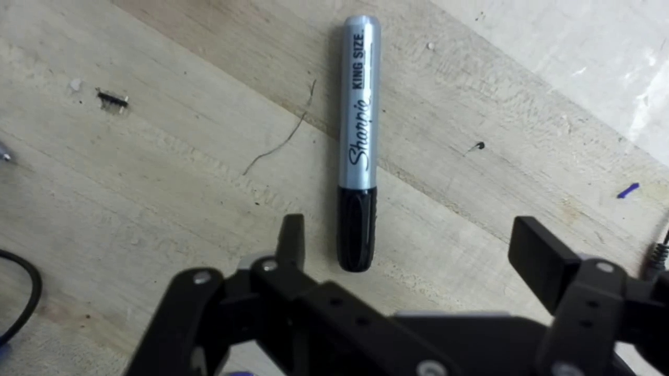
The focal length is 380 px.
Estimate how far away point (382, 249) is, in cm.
23.7
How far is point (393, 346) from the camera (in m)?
0.07
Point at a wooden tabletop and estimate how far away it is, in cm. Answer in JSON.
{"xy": [172, 172], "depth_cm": 22.2}
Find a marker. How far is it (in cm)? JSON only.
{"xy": [358, 141], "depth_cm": 20.3}
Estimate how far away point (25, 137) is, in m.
0.21
